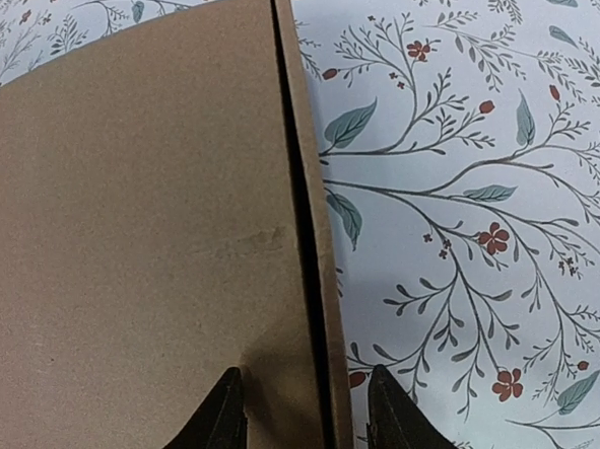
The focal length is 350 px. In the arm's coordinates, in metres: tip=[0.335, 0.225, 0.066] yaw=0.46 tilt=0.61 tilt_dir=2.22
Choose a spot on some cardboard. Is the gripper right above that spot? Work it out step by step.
Cardboard: pixel (153, 255)
Where the gripper would land: (306, 377)
Offset right in the image ≈ -0.050 m
Offset up in the image ≈ 0.038 m
Image right, in the arm's axes = (cos(yaw), sin(yaw)) = (cos(0.46), sin(0.46)) = (0.896, 0.444)
Image up, in the arm's axes = (-sin(yaw), cos(yaw)) = (-0.444, 0.896)
Move = offset right * image right + offset up * image up = -0.050 * (0.896, 0.444) + 0.038 * (-0.444, 0.896) = (-0.062, 0.012) m
Goal = tip + move = (0.335, 0.225) + (-0.062, 0.012) = (0.273, 0.237) m
Length of the move = sqrt((-0.062)^2 + 0.012^2) = 0.063 m
Lined up (within 0.02 m)? 0.063 >= 0.02, so no
